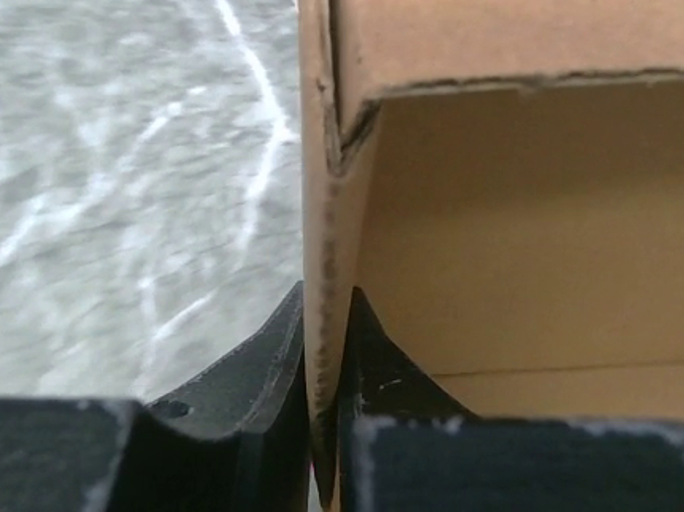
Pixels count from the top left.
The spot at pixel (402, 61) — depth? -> 5.9 cm
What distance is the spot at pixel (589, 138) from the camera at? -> 15.7 cm
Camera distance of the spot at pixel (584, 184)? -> 16.7 cm
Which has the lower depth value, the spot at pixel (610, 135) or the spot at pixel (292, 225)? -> the spot at pixel (610, 135)
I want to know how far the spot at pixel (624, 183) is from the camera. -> 16.7 cm
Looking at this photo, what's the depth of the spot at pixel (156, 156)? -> 27.7 cm
